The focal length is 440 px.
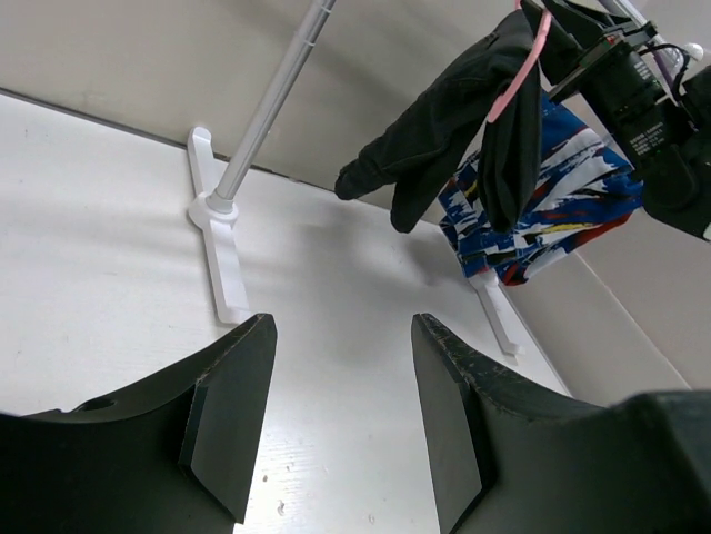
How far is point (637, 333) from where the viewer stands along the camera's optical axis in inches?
28.16

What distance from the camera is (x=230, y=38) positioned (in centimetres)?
59.1

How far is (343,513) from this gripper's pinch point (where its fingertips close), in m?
0.313

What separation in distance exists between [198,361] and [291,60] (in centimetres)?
41.6

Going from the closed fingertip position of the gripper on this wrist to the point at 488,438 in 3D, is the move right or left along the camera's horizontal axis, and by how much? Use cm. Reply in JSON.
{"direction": "right", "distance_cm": 2.5}

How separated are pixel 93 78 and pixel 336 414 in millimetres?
529

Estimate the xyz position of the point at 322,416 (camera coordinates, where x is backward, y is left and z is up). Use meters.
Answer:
(-0.451, 0.037, -0.149)

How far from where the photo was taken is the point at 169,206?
21.56 inches

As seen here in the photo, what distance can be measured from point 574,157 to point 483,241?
0.582ft

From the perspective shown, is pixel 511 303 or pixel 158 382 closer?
pixel 158 382

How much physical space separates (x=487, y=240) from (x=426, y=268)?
5.59 inches

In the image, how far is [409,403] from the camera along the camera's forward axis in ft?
1.735

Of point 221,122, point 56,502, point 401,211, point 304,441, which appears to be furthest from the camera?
point 221,122

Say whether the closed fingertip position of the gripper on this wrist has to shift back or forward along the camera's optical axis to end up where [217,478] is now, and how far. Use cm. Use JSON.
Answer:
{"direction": "back", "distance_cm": 5.9}

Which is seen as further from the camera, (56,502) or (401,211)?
(401,211)

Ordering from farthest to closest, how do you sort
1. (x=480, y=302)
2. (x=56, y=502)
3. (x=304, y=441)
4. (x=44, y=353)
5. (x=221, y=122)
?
1. (x=480, y=302)
2. (x=221, y=122)
3. (x=304, y=441)
4. (x=44, y=353)
5. (x=56, y=502)

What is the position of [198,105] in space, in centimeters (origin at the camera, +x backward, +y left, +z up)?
(-63.8, 23.7, 24.8)

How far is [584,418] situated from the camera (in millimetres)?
41

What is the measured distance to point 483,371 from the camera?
3.59 inches

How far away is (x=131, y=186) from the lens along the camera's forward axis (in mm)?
537

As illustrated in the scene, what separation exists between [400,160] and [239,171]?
0.192m

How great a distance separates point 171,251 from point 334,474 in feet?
0.987

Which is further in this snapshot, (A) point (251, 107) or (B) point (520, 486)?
(A) point (251, 107)

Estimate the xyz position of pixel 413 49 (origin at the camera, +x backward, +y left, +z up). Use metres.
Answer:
(-0.695, -0.089, 0.360)

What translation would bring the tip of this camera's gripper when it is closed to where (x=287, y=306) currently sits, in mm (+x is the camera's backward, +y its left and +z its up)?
(-385, 82, -24)

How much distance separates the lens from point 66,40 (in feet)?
1.730

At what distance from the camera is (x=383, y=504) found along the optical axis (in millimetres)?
416
